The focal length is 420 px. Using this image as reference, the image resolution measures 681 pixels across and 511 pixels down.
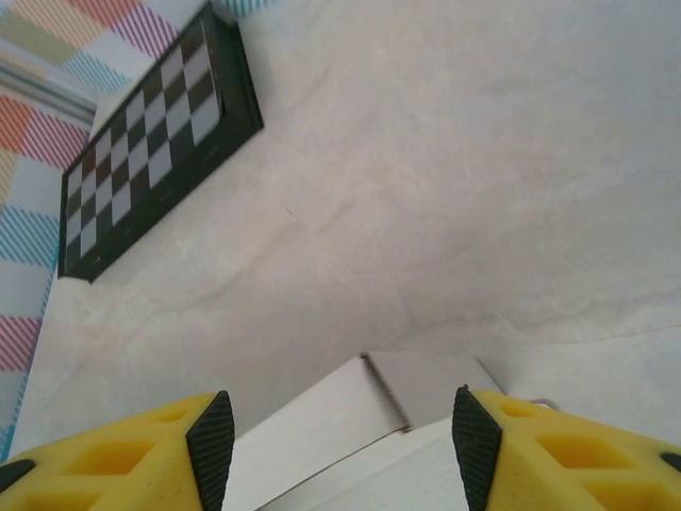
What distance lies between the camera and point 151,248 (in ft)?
1.631

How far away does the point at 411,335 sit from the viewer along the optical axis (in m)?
0.271

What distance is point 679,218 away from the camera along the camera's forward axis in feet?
0.657

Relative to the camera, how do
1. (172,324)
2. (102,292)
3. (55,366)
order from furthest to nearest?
(55,366) > (102,292) > (172,324)

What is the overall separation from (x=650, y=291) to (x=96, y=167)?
0.603 m

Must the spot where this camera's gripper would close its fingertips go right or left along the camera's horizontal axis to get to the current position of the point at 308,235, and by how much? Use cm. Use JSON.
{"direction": "left", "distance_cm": 2.4}

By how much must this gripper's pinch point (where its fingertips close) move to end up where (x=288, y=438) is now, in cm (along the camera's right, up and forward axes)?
(-1.8, -2.8, 5.2)

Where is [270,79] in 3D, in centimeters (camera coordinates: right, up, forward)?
(-6.7, 18.3, 42.9)

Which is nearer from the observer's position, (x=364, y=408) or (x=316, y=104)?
(x=364, y=408)

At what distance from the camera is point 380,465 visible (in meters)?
0.263

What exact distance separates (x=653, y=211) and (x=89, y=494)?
251 mm

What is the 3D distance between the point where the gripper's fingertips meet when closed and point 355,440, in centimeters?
4.2

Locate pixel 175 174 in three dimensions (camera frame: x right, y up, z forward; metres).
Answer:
(-0.168, 0.087, 0.436)

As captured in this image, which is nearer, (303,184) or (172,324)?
(303,184)

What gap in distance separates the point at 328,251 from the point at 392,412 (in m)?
0.211

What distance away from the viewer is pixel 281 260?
360 millimetres

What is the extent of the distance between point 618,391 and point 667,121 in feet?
0.455

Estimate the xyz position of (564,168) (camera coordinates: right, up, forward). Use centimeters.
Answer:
(13.1, 5.0, 23.7)

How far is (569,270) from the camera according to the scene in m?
0.224

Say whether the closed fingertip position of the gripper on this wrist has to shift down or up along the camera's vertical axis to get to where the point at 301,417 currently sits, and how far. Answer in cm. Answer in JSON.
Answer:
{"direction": "down", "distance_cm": 2.1}

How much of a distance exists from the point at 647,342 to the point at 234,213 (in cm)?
34.1

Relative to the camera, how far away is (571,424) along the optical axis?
71 mm

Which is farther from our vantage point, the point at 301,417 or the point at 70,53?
the point at 70,53

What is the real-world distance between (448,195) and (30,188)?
2.389 feet

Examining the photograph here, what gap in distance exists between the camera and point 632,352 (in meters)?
0.199

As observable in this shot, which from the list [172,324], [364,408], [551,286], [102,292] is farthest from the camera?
[102,292]

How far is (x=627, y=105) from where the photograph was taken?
8.87 inches
